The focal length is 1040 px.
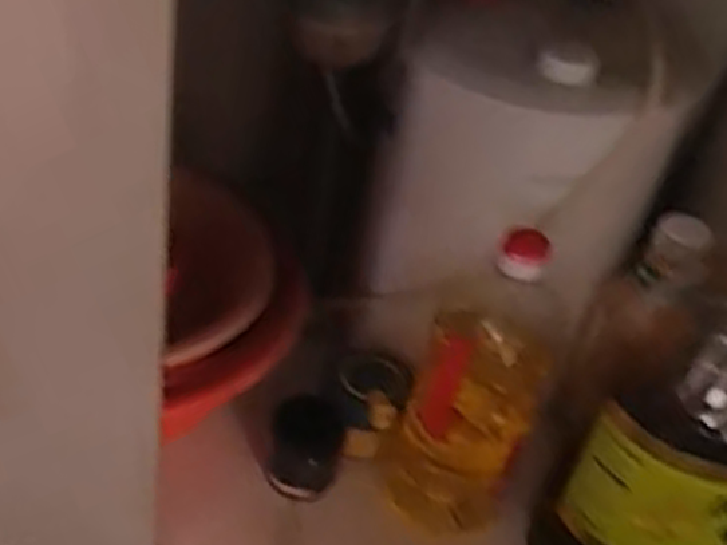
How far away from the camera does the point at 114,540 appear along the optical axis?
812 millimetres

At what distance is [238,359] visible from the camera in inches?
32.07

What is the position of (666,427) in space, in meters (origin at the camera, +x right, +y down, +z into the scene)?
(0.200, 0.106, 0.726)

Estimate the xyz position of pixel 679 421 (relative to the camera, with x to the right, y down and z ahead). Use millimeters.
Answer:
(207, 101, 722)

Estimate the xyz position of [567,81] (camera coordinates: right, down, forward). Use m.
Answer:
(0.149, -0.141, 0.833)

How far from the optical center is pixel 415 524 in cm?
88.3

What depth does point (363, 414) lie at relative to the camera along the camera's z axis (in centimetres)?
87.8

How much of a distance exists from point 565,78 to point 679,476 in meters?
0.31

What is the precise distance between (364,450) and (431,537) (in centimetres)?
9.8

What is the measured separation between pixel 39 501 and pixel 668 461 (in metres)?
0.47

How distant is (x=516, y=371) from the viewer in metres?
0.82

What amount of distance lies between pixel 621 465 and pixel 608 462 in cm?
1.1

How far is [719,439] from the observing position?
707 millimetres

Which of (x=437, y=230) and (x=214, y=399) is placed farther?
(x=437, y=230)

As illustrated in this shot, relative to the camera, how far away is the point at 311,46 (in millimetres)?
804

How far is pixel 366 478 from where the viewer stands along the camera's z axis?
90.4 centimetres

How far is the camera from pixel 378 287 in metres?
0.97

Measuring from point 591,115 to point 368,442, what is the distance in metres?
0.33

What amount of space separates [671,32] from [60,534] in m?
0.66
